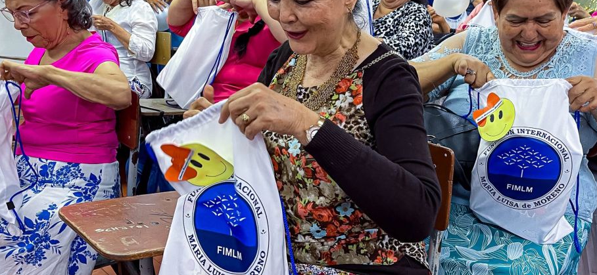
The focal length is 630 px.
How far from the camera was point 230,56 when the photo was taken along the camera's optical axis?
3063mm

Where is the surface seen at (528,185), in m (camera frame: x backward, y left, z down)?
(-1.87, -0.69, 0.14)

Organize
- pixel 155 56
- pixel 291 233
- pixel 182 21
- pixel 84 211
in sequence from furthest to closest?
pixel 155 56 → pixel 182 21 → pixel 84 211 → pixel 291 233

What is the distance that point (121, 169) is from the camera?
115 inches

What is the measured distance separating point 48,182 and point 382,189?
167 cm

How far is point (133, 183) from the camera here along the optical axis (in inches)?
108

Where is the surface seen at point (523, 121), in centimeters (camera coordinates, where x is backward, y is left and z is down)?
(-185, -67, -5)

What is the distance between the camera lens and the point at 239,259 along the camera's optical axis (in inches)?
55.4

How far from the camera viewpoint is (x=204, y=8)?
2876mm

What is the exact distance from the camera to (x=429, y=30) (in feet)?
12.0

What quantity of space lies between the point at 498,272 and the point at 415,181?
2.39 ft

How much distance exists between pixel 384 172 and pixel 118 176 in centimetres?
168

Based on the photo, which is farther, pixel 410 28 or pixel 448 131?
pixel 410 28

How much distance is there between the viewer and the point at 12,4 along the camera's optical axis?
8.29 ft

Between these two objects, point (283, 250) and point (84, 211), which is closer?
point (283, 250)

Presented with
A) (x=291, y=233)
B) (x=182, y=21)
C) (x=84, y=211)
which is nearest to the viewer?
(x=291, y=233)

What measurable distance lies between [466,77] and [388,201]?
92 centimetres

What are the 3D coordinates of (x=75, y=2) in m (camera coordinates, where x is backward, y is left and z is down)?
(-2.62, 0.91, -0.56)

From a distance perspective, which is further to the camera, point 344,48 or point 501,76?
point 501,76

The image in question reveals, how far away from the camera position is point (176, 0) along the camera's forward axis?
338 cm

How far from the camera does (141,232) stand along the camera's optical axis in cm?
191

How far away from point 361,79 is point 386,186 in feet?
1.18

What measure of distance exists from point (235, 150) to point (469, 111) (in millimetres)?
1074
